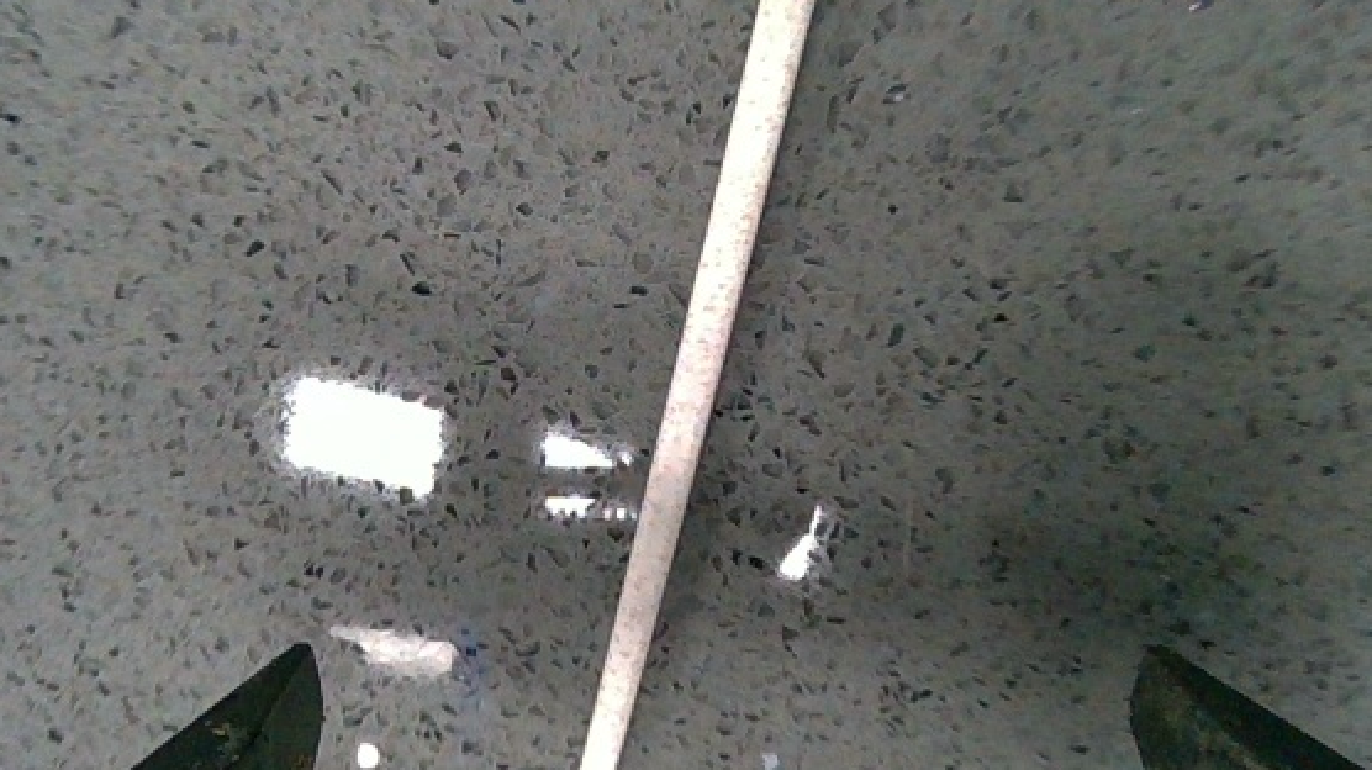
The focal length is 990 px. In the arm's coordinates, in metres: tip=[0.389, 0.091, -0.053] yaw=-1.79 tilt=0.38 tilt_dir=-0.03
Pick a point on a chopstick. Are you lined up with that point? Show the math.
Chopstick: at (694, 388)
Going straight down, the gripper lands at: (703, 550)
Gap right in the image ≈ -0.002 m
Gap up in the image ≈ 0.025 m
Image right, in the arm's axes = (cos(yaw), sin(yaw)) = (cos(-1.79), sin(-1.79)) = (-0.217, -0.976)
Image up, in the arm's axes = (-sin(yaw), cos(yaw)) = (0.976, -0.217)
Move = gap right × image right + gap up × image up = -0.002 × (-0.217, -0.976) + 0.025 × (0.976, -0.217) = (0.025, -0.003) m
Goal = tip + move = (0.389, 0.091) + (0.025, -0.003) = (0.414, 0.088) m
Distance to move = √(0.025² + (-0.003)²) = 0.025 m
Lined up (within 0.02 m)? 0.025 ≥ 0.02, so no
